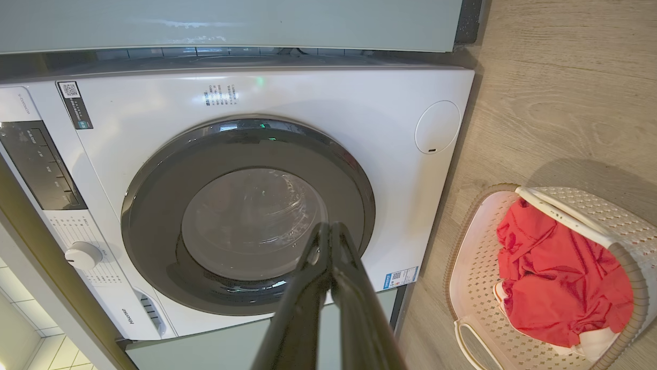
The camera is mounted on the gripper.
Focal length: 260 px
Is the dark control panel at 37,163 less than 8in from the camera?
No.
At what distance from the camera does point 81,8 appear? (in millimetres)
337mm.
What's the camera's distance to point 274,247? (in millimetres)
627mm.
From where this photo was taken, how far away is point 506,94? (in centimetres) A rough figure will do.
49cm.
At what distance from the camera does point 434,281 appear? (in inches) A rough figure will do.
31in.
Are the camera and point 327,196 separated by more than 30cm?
Yes.
